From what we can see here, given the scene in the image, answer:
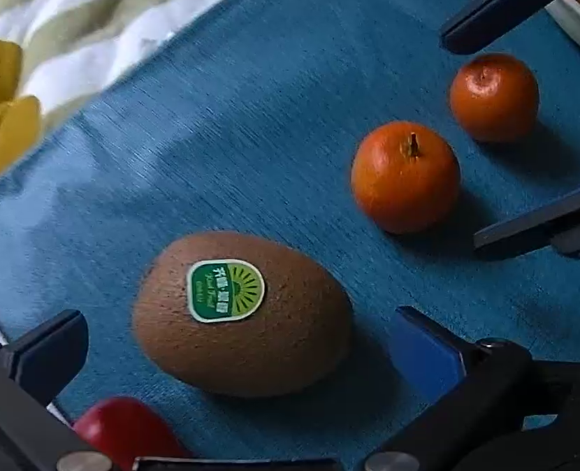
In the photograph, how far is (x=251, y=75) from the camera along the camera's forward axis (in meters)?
0.222

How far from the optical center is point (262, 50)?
0.229m

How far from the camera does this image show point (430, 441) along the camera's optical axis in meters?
0.071

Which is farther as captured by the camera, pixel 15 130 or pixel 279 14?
pixel 15 130

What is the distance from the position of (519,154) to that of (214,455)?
0.539ft

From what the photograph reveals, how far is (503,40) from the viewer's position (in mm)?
232

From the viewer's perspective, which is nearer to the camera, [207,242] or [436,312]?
[207,242]

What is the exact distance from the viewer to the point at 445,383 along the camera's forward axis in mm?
105

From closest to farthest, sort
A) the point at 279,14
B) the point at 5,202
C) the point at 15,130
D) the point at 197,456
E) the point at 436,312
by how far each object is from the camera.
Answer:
1. the point at 197,456
2. the point at 436,312
3. the point at 5,202
4. the point at 279,14
5. the point at 15,130

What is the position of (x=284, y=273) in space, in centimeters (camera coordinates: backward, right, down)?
(-14.4, -0.1, 1.0)

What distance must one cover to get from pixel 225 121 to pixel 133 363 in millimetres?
104

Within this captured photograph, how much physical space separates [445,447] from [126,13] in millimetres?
582

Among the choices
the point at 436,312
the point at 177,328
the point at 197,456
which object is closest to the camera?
the point at 177,328

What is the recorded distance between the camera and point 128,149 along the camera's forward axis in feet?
0.678

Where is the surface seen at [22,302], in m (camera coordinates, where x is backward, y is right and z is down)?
(-0.177, -0.100, 0.027)

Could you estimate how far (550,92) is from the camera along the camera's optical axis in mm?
215

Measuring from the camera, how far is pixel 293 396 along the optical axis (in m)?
0.164

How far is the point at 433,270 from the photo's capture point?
0.597 feet

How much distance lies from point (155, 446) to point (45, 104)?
40.8 cm

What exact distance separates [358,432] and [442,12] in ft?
0.658

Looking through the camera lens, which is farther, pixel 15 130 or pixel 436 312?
pixel 15 130

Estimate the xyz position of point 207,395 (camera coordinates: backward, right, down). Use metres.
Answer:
(-0.164, -0.026, 0.053)

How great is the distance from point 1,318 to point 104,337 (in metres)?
0.044
